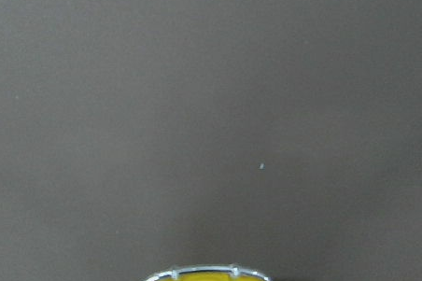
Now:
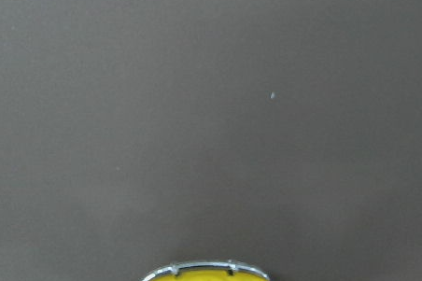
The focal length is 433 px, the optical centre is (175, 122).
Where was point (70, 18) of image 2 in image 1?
[107, 115]
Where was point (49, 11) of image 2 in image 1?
[87, 108]
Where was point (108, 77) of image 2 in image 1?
[143, 172]
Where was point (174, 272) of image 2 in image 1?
moved
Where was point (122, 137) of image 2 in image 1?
[157, 230]
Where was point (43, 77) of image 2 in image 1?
[81, 172]
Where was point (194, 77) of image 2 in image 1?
[226, 172]
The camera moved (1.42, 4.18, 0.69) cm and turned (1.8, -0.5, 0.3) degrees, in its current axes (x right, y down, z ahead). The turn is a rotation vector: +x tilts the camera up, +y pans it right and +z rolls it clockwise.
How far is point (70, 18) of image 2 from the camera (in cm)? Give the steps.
In image 1: (107, 115)
Lens distortion: small
Without the rotation = (107, 115) rotated by (-1.8, 0.5, -0.3) degrees = (111, 129)
Shift in y = 129 − 18 = 111 px
Pixels from centre = 129 − 122 = 7 px
Depth = (focal length × move down − pixels from centre × move ahead) / shift = (433 × 4.18 − 7 × 0.69) / 111 = (1809.94 − 4.83) / 111 = 1805.11 / 111 = 16.3 cm
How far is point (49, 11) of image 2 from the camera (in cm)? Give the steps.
In image 1: (87, 108)
Lens distortion: small
Without the rotation = (87, 108) rotated by (-1.8, 0.5, -0.3) degrees = (91, 122)
Shift in y = 122 − 11 = 111 px
Pixels from centre = 122 − 122 = 0 px
Depth = (focal length × move down − pixels from centre × move ahead) / shift = (433 × 4.18 − 0 × 0.69) / 111 = (1809.94 − 0) / 111 = 1809.94 / 111 = 16.3 cm
